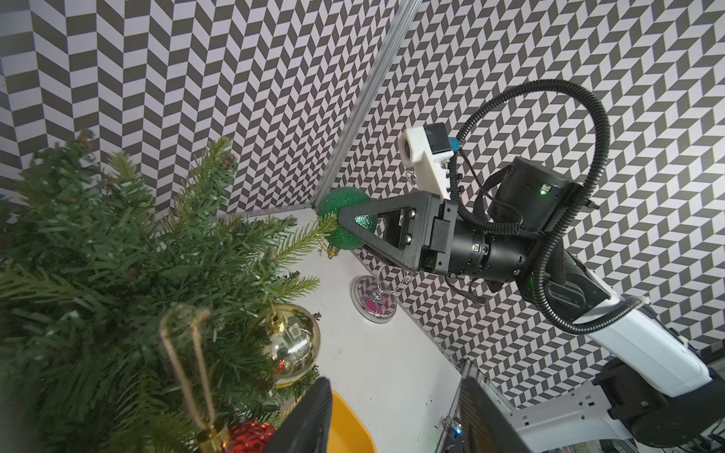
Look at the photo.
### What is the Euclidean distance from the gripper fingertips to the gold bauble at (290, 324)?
I'd put it at 10.0 cm.

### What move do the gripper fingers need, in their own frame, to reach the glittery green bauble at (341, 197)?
3.2 cm left, 1.4 cm up and 15.8 cm forward to get there.

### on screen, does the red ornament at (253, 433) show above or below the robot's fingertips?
In the camera image, the red ornament at (253, 433) is below the robot's fingertips.

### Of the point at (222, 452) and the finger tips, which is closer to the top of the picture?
The finger tips are closer to the top edge than the point at (222, 452).

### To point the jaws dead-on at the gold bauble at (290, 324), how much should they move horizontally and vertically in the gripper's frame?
The sideways and vertical offset from the gripper's axis to the gold bauble at (290, 324) is 6.0 cm left and 4.2 cm down.

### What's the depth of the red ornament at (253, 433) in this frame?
I'd say 13.0 cm.

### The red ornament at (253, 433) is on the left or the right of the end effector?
Left!

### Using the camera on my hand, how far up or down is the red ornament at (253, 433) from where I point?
Shift 5.5 cm down to line up.

